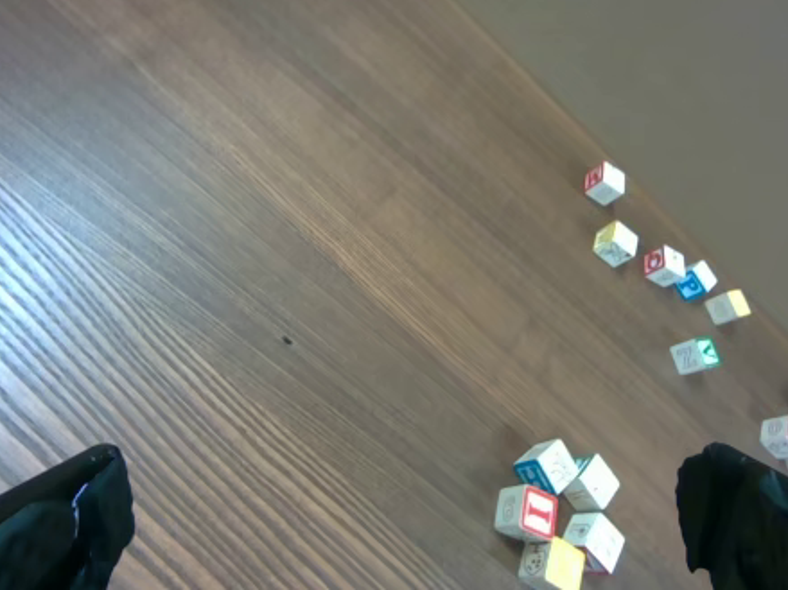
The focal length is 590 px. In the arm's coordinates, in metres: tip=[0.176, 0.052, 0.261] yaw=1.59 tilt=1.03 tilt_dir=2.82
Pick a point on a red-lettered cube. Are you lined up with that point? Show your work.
Red-lettered cube: pixel (528, 506)
Spot straight below the gripper: (163, 541)
Error right in the image ≈ 0.226 m
Error up in the image ≈ 0.028 m
Image right, in the arm's axes = (cos(yaw), sin(yaw)) = (cos(1.59), sin(1.59)) = (-0.019, 1.000)
Image up, in the arm's axes = (-sin(yaw), cos(yaw)) = (-1.000, -0.019)
Move = error right × image right + error up × image up = 0.226 × (-0.019, 1.000) + 0.028 × (-1.000, -0.019) = (-0.032, 0.225) m
Goal = tip + move = (0.176, 0.052) + (-0.032, 0.225) = (0.144, 0.277) m
Length of the move = √((-0.032)² + 0.225²) = 0.227 m
Lined up (within 0.02 m)? 0.227 ≥ 0.02, so no
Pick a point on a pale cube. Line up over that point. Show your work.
Pale cube: pixel (544, 467)
Spot straight below the gripper: (163, 541)
Error right in the image ≈ 0.243 m
Error up in the image ≈ 0.055 m
Image right, in the arm's axes = (cos(yaw), sin(yaw)) = (cos(1.59), sin(1.59)) = (-0.019, 1.000)
Image up, in the arm's axes = (-sin(yaw), cos(yaw)) = (-1.000, -0.019)
Move = error right × image right + error up × image up = 0.243 × (-0.019, 1.000) + 0.055 × (-1.000, -0.019) = (-0.060, 0.242) m
Goal = tip + move = (0.176, 0.052) + (-0.060, 0.242) = (0.116, 0.294) m
Length of the move = √((-0.060)² + 0.242²) = 0.249 m
Lined up already (within 0.02 m)? 0.249 ≥ 0.02, so no
